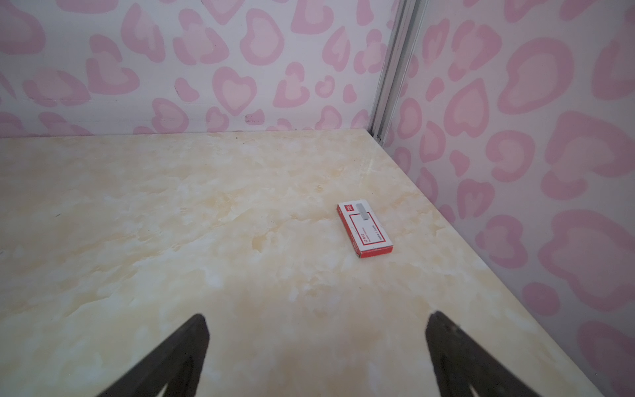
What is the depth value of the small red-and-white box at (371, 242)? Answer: ~23.9 cm.
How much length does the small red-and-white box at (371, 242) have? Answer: ~7.0 cm.
